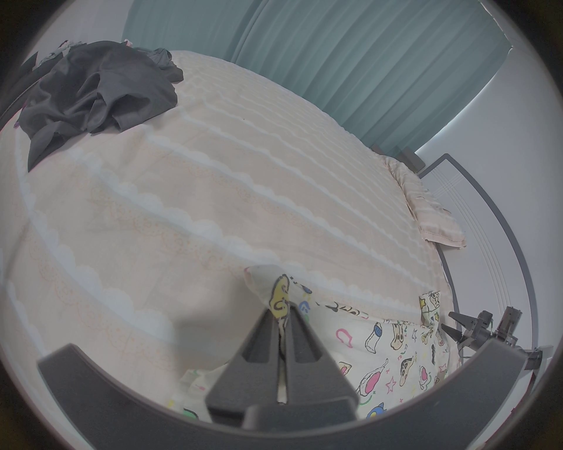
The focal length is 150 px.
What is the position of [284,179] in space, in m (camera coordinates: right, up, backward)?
(0.005, 0.063, -0.205)

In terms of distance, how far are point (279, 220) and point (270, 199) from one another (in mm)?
29

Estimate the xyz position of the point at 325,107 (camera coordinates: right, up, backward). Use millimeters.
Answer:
(355, 925, -991)

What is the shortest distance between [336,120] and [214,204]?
135.3 centimetres

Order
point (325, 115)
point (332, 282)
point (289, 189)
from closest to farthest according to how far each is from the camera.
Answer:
point (332, 282), point (289, 189), point (325, 115)

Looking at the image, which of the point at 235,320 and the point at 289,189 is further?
the point at 289,189

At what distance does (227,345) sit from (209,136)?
232 mm

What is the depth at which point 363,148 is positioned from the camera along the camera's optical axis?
2.511 ft

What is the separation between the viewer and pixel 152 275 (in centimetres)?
8.1

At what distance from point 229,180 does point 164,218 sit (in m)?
0.077

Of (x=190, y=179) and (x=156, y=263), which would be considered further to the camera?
(x=190, y=179)

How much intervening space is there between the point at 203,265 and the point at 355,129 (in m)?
1.468

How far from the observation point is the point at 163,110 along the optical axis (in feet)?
0.475

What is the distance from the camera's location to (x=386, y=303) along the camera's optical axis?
0.181 m

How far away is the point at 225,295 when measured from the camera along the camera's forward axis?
3.89 inches

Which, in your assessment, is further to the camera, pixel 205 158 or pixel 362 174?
pixel 362 174

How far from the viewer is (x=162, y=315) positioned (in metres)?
0.072

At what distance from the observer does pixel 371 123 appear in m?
1.015

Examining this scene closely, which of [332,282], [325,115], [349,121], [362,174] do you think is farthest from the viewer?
[349,121]

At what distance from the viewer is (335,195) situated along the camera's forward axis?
25.5 cm

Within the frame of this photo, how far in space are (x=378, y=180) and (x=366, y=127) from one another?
918 mm

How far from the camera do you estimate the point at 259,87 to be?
0.479 meters

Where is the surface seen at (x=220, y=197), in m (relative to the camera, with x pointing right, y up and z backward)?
(-0.058, 0.026, -0.139)
